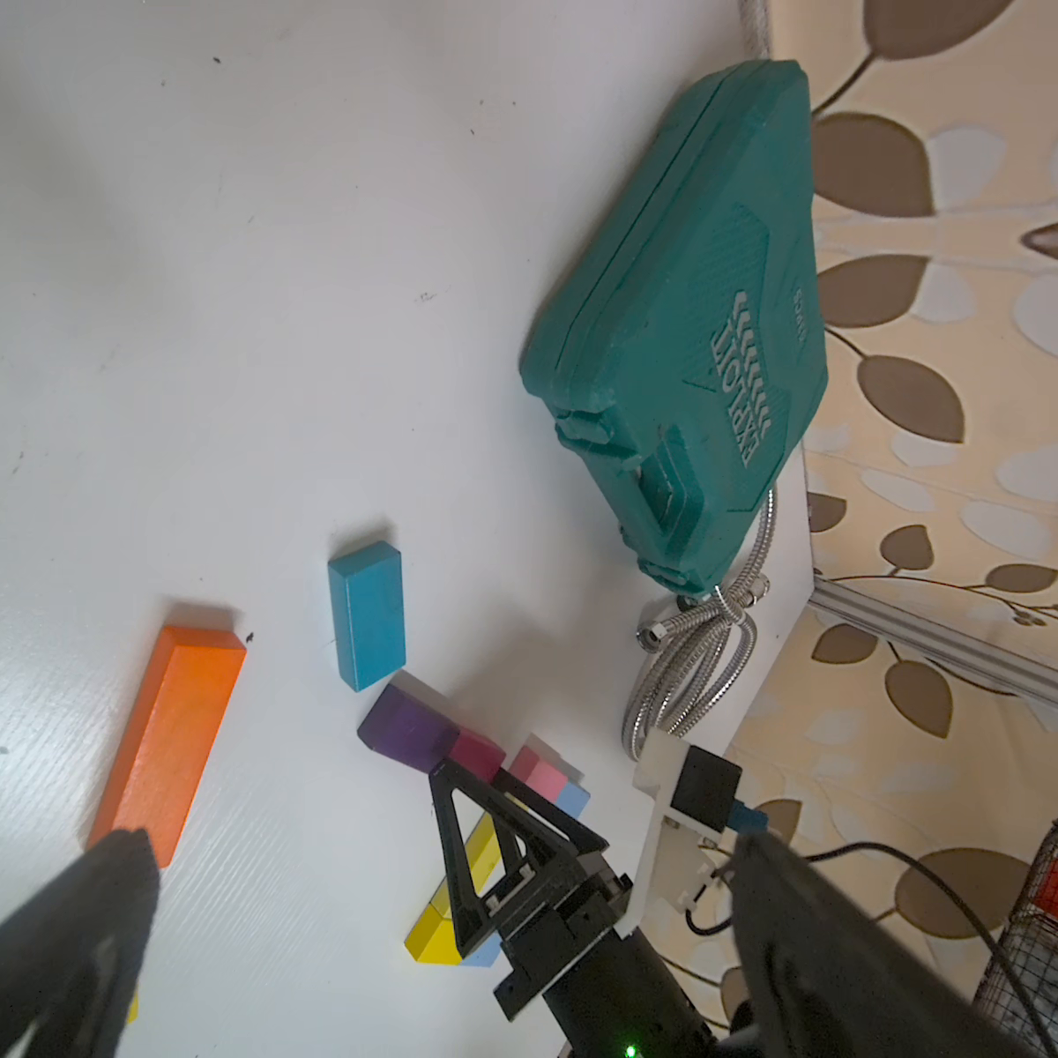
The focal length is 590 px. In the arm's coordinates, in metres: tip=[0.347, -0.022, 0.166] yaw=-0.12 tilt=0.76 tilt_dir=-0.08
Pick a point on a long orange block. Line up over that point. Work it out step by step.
Long orange block: at (194, 666)
Going straight down, the gripper lands at: (125, 542)
Offset right in the image ≈ 0.009 m
Offset up in the image ≈ -0.046 m
Image right, in the arm's axes = (cos(yaw), sin(yaw)) = (cos(-0.12), sin(-0.12)) = (0.993, -0.120)
Image up, in the arm's axes = (-sin(yaw), cos(yaw)) = (0.120, 0.993)
Move = offset right × image right + offset up × image up = 0.009 × (0.993, -0.120) + (-0.046) × (0.120, 0.993) = (0.003, -0.047) m
New position = tip + move = (0.347, -0.022) + (0.003, -0.047) = (0.350, -0.069) m
Length of the move = √(0.003² + (-0.047)²) = 0.047 m
Already lined up (within 0.02 m)? 0.047 ≥ 0.02, so no
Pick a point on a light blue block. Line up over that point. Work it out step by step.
Light blue block: at (365, 575)
Going straight down, the gripper lands at: (125, 542)
Offset right in the image ≈ 0.082 m
Offset up in the image ≈ -0.038 m
Image right, in the arm's axes = (cos(yaw), sin(yaw)) = (cos(-0.12), sin(-0.12)) = (0.993, -0.120)
Image up, in the arm's axes = (-sin(yaw), cos(yaw)) = (0.120, 0.993)
Move = offset right × image right + offset up × image up = 0.082 × (0.993, -0.120) + (-0.038) × (0.120, 0.993) = (0.077, -0.048) m
New position = tip + move = (0.347, -0.022) + (0.077, -0.048) = (0.424, -0.070) m
Length of the move = √(0.077² + (-0.048)²) = 0.091 m
Already lined up (within 0.02 m)? 0.091 ≥ 0.02, so no
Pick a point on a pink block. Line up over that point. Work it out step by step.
Pink block: at (476, 751)
Going straight down, the gripper lands at: (125, 542)
Offset right in the image ≈ 0.148 m
Offset up in the image ≈ -0.172 m
Image right, in the arm's axes = (cos(yaw), sin(yaw)) = (cos(-0.12), sin(-0.12)) = (0.993, -0.120)
Image up, in the arm's axes = (-sin(yaw), cos(yaw)) = (0.120, 0.993)
Move = offset right × image right + offset up × image up = 0.148 × (0.993, -0.120) + (-0.172) × (0.120, 0.993) = (0.126, -0.189) m
New position = tip + move = (0.347, -0.022) + (0.126, -0.189) = (0.473, -0.211) m
Length of the move = √(0.126² + (-0.189)²) = 0.227 m
Already lined up (within 0.02 m)? 0.227 ≥ 0.02, so no
